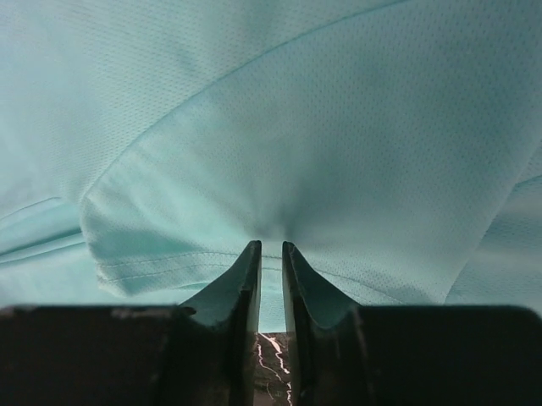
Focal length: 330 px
Prompt: Give me the range from the camera to point column 224, row 152.
[A] 414 mm [B] 280 mm [C] 189 mm [D] 128 mm
Response: [D] 128 mm

Prompt: From the camera's point of view, which is nearer: point column 374, row 162 or point column 95, row 171?
[A] point column 95, row 171 [B] point column 374, row 162
Response: [B] point column 374, row 162

Prompt: What's the camera depth reading for point column 3, row 113?
[A] 246 mm [B] 381 mm [C] 590 mm [D] 159 mm
Response: [D] 159 mm

Prompt: Along the viewing direction, how far away is point column 74, row 188?
[A] 640 mm [B] 326 mm [C] 167 mm [D] 1254 mm
Response: [C] 167 mm

